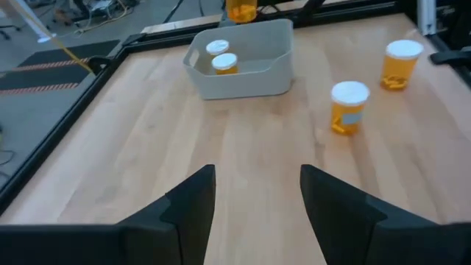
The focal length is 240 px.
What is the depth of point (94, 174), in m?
0.394
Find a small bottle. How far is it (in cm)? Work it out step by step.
Pixel: (224, 61)
Edges: (212, 64), (236, 63)
Span in the image = sqrt((236 - 212)^2 + (64 - 63)^2) = 24 px
Physical span ≈ 4.3 cm
Distance from the camera = focal length * physical span / span in the image = 240 * 4.3 / 24 = 43.0 cm
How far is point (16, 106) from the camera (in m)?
2.476
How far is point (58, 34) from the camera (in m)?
3.772
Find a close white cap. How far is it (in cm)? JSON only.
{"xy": [405, 48], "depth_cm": 34.7}
